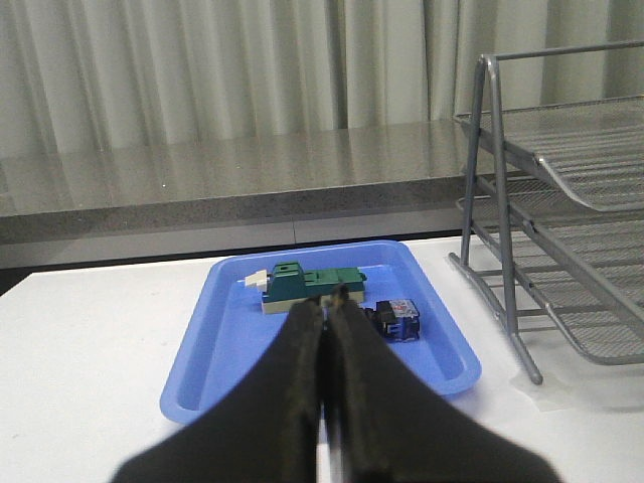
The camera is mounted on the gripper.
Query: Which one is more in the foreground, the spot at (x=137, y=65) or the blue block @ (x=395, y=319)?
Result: the blue block @ (x=395, y=319)
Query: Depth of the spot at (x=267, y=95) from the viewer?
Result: around 46.2 in
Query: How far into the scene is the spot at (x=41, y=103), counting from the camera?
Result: around 45.8 in
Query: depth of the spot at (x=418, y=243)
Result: around 28.5 in
